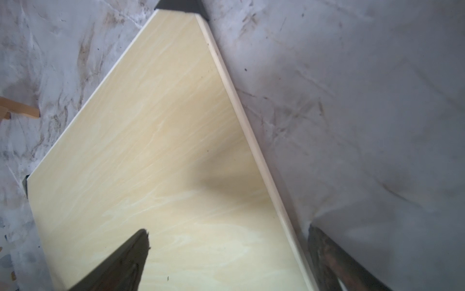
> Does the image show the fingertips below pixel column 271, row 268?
No.
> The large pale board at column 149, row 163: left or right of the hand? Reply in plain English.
The lateral correction needed for the large pale board at column 149, row 163 is to the left.
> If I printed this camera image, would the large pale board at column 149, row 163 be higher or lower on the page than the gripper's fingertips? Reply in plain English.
In the camera image, the large pale board at column 149, row 163 appears higher than the gripper's fingertips.
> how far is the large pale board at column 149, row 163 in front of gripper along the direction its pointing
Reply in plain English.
Along the gripper's pointing direction, the large pale board at column 149, row 163 lies ahead of the fingertips by 5.8 cm.
